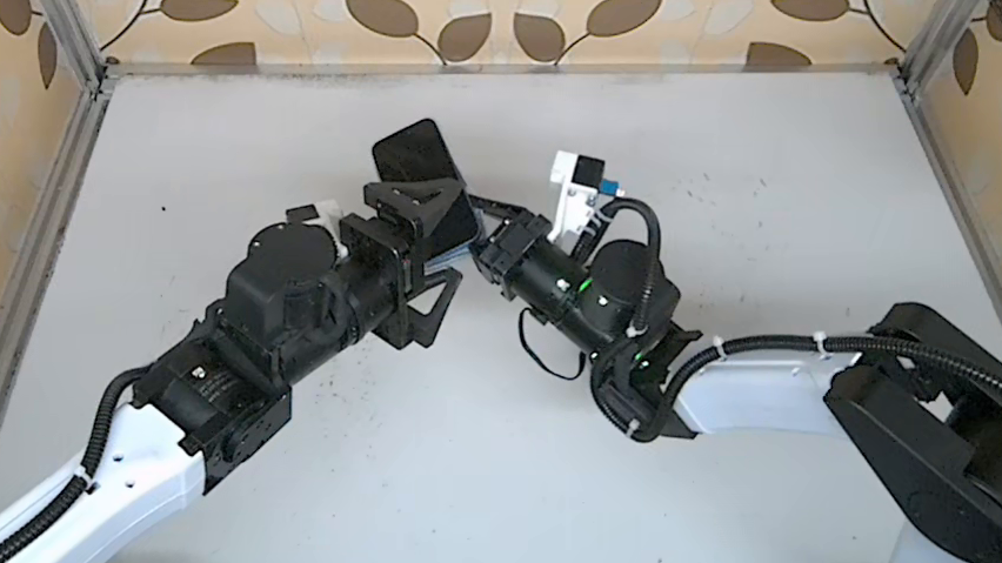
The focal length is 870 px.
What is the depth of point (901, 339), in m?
0.54
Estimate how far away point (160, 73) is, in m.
1.24
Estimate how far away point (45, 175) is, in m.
1.18
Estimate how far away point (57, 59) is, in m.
1.21
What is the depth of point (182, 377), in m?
0.56
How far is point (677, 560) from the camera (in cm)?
82.6
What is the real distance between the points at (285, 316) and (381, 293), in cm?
10.1
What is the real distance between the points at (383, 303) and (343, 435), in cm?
31.6
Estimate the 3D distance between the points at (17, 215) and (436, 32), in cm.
59.5
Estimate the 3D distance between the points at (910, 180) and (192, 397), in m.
0.94
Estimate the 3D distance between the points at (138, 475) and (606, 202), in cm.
44.8
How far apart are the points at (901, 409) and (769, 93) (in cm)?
77.7
